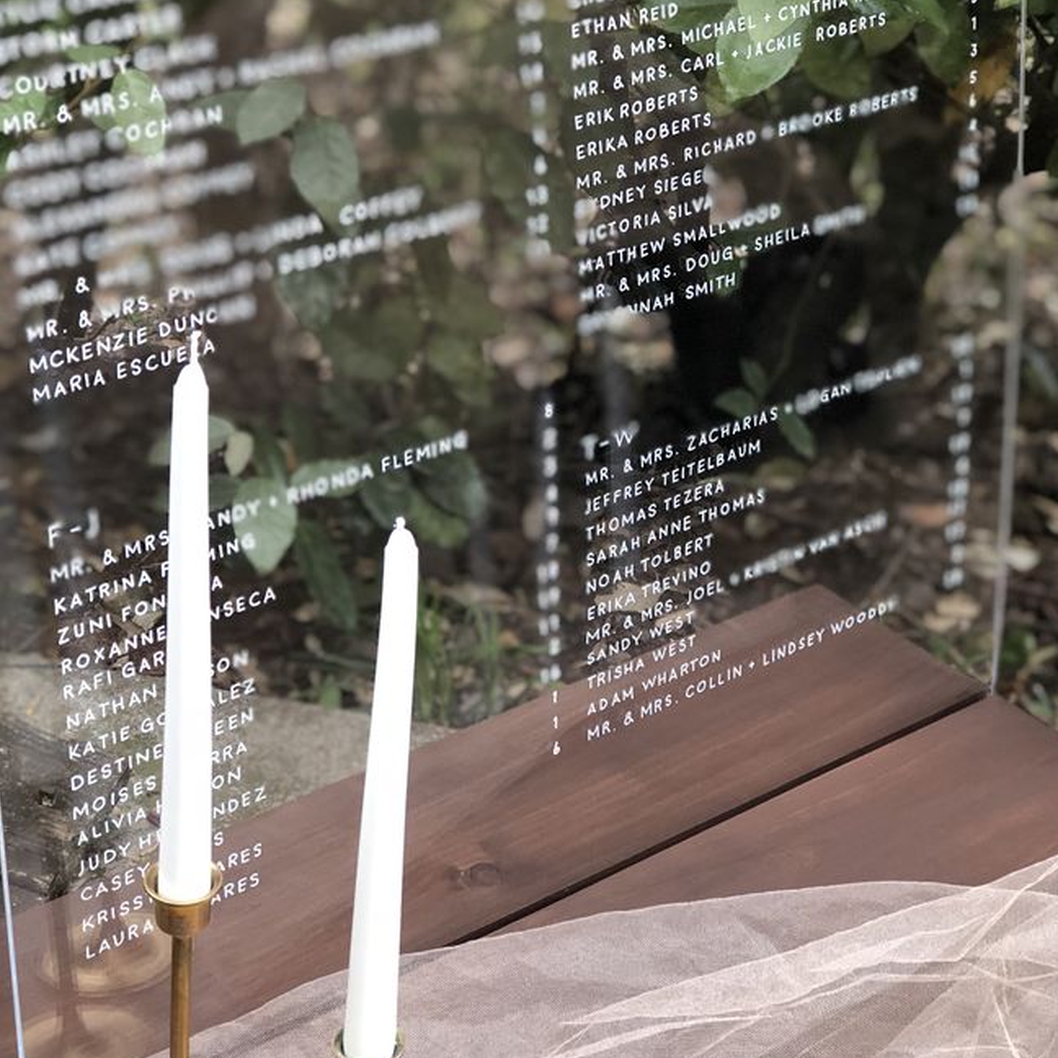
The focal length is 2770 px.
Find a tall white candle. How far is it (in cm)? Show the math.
Position in the image: (188, 647)
Edge pixels: (188, 902), (193, 338)
Size in the image = √((193 - 188)² + (902 - 338)²) = 564 px
True size ≈ 24.0 cm
Distance from the camera = focal length × true size / size in the image = 2770 × 24.0 / 564 = 117.9 cm
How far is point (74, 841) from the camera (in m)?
1.524
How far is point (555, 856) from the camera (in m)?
1.703
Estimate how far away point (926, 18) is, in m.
1.769
